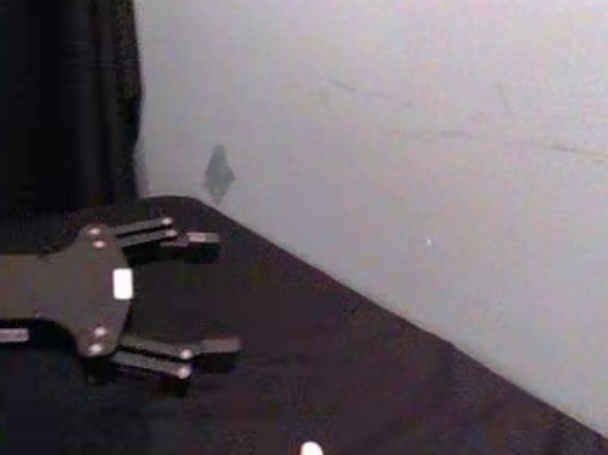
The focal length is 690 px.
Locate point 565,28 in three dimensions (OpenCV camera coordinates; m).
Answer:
(0.160, -0.121, 0.429)

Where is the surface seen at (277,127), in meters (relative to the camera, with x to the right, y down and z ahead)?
(-0.028, -0.100, 0.697)

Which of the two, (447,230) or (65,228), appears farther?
(65,228)

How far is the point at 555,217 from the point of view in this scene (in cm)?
45.9

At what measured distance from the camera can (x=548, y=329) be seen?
1.578 ft

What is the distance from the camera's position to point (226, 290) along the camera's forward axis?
2.053 ft

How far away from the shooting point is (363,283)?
0.63m

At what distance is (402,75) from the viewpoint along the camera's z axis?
1.786 feet

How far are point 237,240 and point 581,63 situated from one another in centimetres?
40.6

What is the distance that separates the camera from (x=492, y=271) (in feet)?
1.68

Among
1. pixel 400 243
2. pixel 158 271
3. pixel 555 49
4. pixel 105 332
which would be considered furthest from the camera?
pixel 158 271

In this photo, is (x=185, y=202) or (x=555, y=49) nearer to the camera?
(x=555, y=49)

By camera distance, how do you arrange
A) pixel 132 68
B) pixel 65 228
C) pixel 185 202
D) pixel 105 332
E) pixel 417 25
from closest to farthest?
pixel 105 332 → pixel 417 25 → pixel 65 228 → pixel 185 202 → pixel 132 68

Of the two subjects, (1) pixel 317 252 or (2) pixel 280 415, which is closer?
(2) pixel 280 415

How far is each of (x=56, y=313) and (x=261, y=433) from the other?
0.18 m

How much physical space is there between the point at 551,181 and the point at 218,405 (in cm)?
27.0

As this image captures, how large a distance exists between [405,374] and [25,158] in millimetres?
637

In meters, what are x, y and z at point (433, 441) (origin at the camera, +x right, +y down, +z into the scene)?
(0.083, 0.138, 0.435)

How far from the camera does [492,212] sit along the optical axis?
1.644ft

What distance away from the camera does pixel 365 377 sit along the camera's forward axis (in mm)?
500

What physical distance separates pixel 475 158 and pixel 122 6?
1.881 ft

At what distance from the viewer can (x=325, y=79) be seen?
0.62 metres

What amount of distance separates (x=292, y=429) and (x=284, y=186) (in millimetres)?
318
